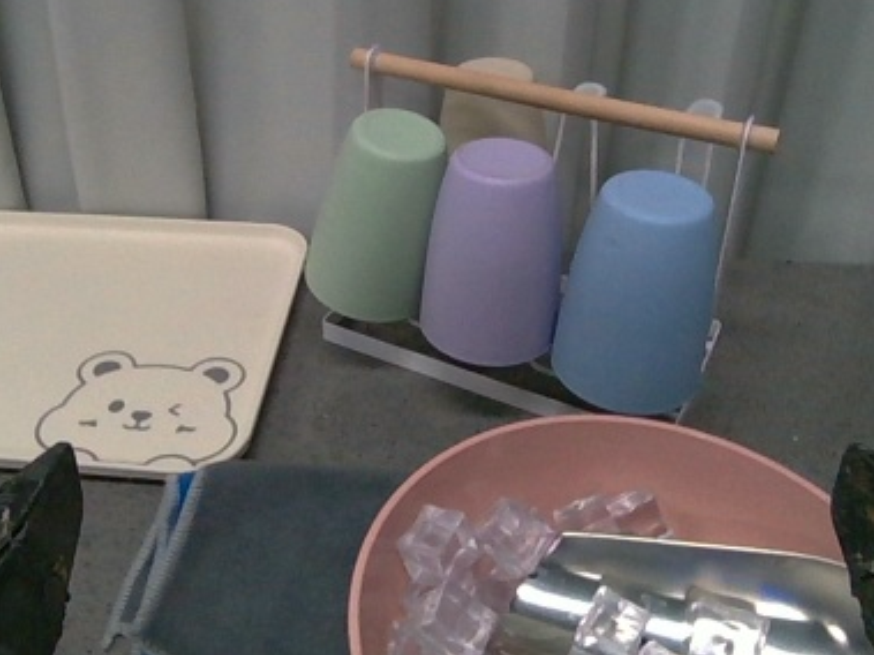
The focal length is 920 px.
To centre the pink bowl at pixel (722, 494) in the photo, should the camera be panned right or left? right
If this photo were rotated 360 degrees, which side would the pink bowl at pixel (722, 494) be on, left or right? right
